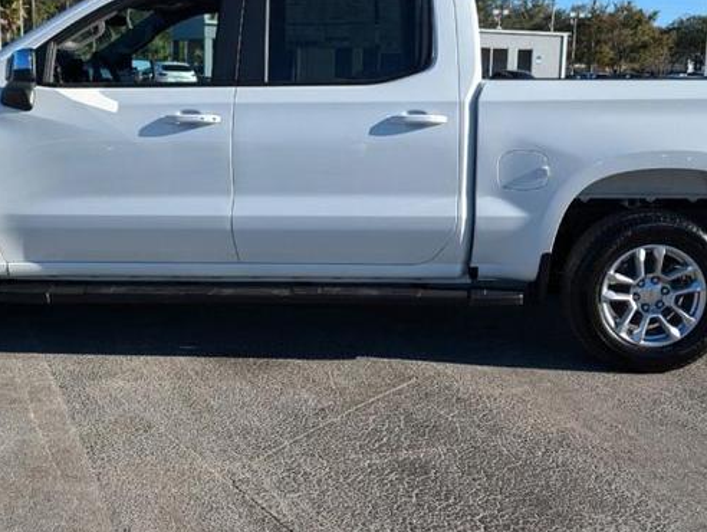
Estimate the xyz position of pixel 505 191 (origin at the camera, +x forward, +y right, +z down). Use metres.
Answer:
(4.52, 0.76, -0.38)

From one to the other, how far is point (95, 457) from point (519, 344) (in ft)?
8.33

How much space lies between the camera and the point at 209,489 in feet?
11.2

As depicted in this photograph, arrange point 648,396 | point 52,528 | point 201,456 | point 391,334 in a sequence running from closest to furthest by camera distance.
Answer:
point 52,528, point 201,456, point 648,396, point 391,334

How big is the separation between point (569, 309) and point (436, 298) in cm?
71

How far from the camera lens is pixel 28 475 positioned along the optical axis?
3.51 metres

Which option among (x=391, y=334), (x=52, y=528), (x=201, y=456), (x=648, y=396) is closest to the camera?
(x=52, y=528)

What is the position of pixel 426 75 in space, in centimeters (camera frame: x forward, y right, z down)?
(450, 37, -97)

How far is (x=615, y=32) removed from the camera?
217 feet

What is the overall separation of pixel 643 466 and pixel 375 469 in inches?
42.6

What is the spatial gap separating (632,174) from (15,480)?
3.24 metres

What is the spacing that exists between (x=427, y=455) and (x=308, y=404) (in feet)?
2.34

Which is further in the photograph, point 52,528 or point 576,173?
point 576,173

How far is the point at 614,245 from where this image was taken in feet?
15.0

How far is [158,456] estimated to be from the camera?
3.68 m

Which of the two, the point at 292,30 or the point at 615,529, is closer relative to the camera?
the point at 615,529

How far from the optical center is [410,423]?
407 cm

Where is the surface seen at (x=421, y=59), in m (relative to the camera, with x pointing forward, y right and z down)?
(4.53, 0.35, -1.06)

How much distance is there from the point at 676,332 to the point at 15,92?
3.56 m

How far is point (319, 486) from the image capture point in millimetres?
3479

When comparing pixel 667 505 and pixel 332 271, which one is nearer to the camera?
pixel 667 505

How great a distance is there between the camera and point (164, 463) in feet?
11.9

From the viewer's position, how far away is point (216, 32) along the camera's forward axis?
4.63 m
